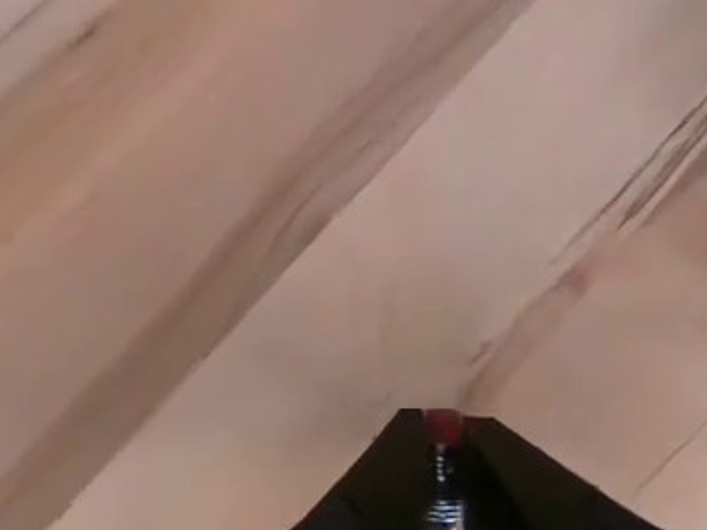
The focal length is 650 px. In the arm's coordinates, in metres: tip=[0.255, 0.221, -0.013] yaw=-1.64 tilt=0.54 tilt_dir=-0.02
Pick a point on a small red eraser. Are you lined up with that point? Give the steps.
Small red eraser: pixel (445, 421)
Spot straight below the gripper: (451, 437)
Error right in the image ≈ -0.001 m
Error up in the image ≈ 0.002 m
Image right, in the arm's axes = (cos(yaw), sin(yaw)) = (cos(-1.64), sin(-1.64)) = (-0.069, -0.998)
Image up, in the arm's axes = (-sin(yaw), cos(yaw)) = (0.998, -0.069)
Move = error right × image right + error up × image up = -0.001 × (-0.069, -0.998) + 0.002 × (0.998, -0.069) = (0.002, 0.001) m
New position = tip + move = (0.255, 0.221) + (0.002, 0.001) = (0.257, 0.222) m
Length of the move = √(0.002² + 0.001²) = 0.002 m
Lined up (within 0.02 m)? 0.002 < 0.02, so yes
